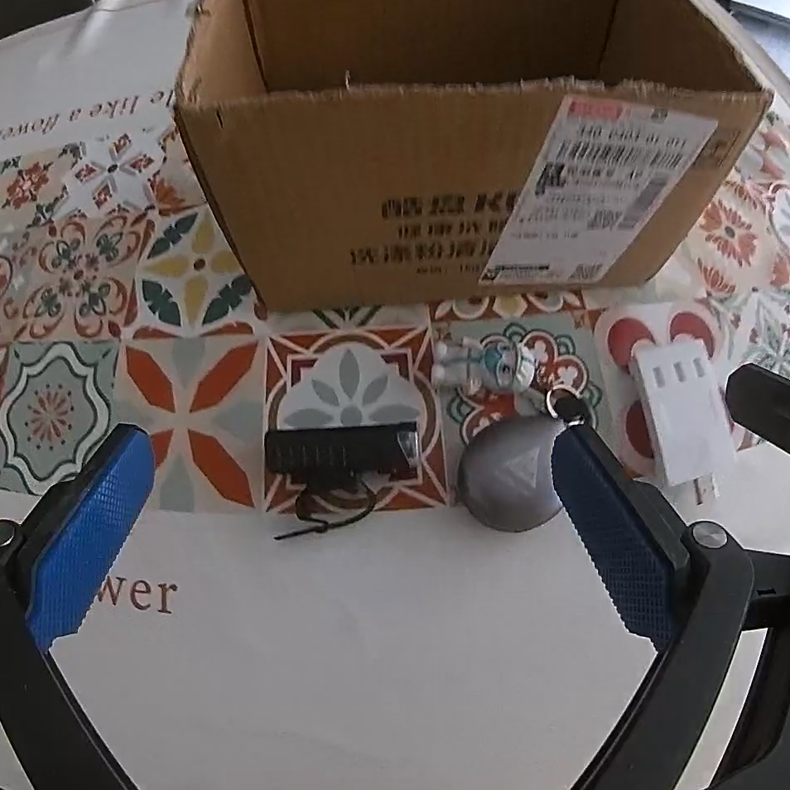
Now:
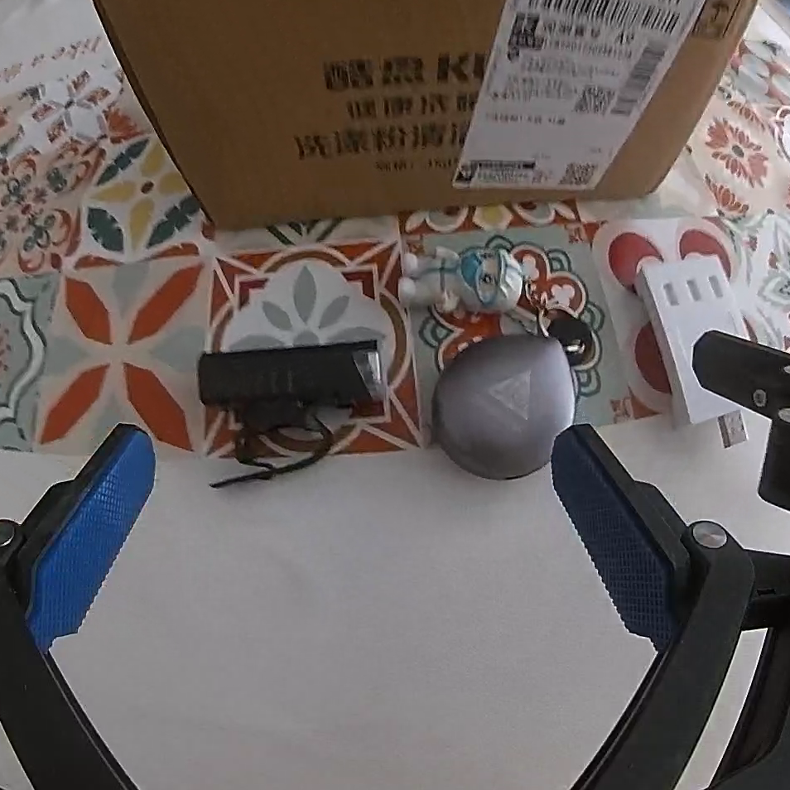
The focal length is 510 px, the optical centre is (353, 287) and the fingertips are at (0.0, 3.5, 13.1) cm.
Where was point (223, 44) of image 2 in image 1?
[298, 182]
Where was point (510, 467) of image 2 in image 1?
[523, 523]
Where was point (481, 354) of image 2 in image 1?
[499, 430]
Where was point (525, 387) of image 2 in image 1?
[534, 461]
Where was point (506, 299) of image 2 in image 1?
[520, 384]
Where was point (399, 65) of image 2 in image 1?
[445, 200]
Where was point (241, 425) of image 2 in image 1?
[299, 487]
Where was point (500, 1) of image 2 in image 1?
[534, 154]
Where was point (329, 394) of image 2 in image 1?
[374, 463]
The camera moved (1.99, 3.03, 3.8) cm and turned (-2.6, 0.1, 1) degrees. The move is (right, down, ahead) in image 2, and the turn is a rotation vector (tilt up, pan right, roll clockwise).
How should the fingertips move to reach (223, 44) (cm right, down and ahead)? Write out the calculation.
Match in image 1: (298, 182)
Lens distortion: too large to triangulate
Estimated depth ≈ 14.6 cm
Right of the camera ≈ -4.1 cm
Down from the camera ≈ -7.8 cm
Offset = (right, down, depth) - fingertips = (-4.1, -7.8, 14.6) - (0.0, 3.5, 13.1) = (-4.1, -11.3, 1.5) cm
Between the fingers? no
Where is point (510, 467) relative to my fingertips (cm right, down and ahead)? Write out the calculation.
Match in image 1: (523, 523)
Lens distortion: too large to triangulate
Estimated depth ≈ 16.5 cm
Right of the camera ≈ 5.5 cm
Down from the camera ≈ 6.3 cm
Offset = (right, down, depth) - fingertips = (5.5, 6.3, 16.5) - (0.0, 3.5, 13.1) = (5.5, 2.8, 3.4) cm
Between the fingers? no
